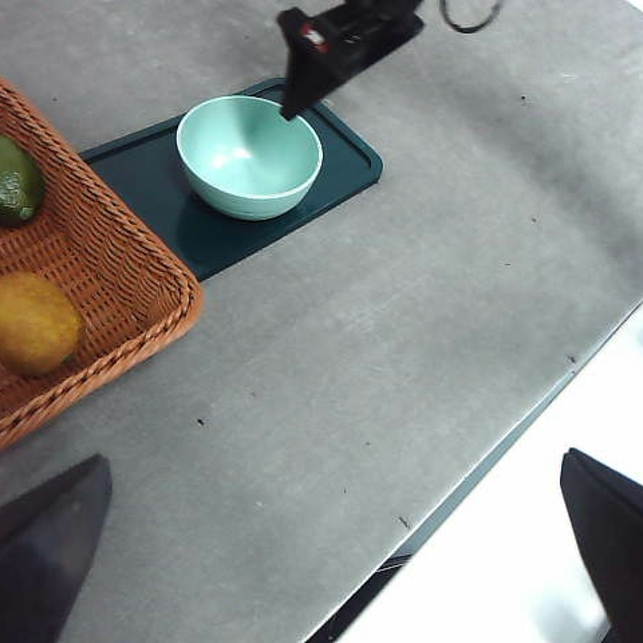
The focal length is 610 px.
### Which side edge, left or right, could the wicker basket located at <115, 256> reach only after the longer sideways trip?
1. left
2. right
2

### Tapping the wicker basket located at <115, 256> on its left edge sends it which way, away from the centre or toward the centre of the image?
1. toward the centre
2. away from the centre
1

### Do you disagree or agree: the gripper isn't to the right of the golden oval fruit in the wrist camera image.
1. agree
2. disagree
2

